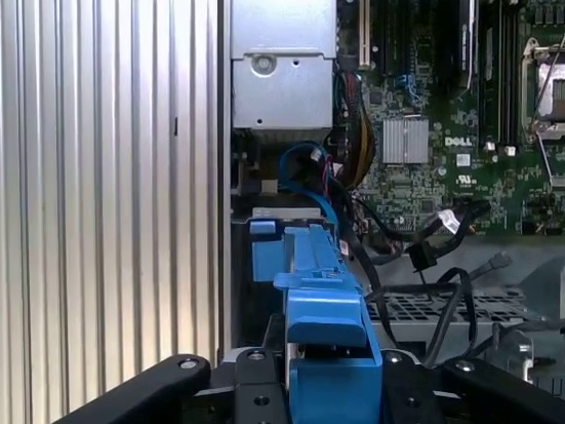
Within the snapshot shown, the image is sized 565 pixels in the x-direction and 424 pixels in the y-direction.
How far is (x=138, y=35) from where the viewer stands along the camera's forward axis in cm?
41.9

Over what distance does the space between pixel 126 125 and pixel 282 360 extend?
0.373 metres

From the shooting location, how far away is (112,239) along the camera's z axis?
1.404 feet

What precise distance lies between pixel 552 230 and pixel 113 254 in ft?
1.469

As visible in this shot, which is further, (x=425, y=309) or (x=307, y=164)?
(x=425, y=309)

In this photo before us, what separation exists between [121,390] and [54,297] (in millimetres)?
395

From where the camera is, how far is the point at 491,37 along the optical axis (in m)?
0.371

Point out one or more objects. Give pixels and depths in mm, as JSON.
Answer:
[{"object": "motherboard", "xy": [435, 108], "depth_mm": 392}]

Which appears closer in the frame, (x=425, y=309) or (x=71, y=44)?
(x=425, y=309)

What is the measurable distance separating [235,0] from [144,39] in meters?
0.212

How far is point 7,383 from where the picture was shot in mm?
436

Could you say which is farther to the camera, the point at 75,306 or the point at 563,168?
the point at 75,306

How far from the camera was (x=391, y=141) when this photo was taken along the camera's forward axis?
38.8 cm

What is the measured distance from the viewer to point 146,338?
1.429 ft

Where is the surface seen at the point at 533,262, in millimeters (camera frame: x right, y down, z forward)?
(256, 51, 411)

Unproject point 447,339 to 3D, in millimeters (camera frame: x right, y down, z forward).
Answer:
(133, 103, 327)

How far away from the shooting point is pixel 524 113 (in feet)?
1.282

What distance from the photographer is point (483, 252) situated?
1.346 ft
